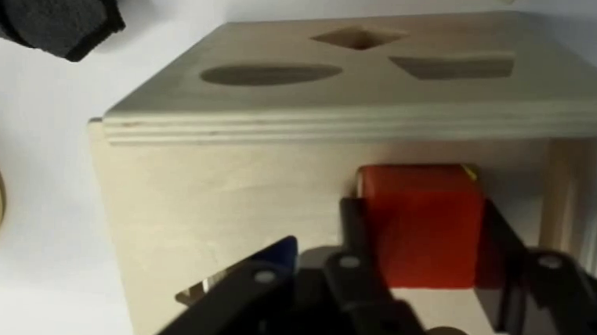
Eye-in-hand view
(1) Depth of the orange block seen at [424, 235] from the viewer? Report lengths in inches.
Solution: 6.1 in
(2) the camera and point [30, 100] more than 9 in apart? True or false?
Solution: True
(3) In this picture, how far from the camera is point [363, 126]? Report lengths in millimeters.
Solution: 150 mm
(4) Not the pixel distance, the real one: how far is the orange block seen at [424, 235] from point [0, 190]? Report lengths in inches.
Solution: 10.9 in
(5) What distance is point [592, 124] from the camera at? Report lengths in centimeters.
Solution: 14.4 cm
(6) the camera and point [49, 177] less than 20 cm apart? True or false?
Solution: False
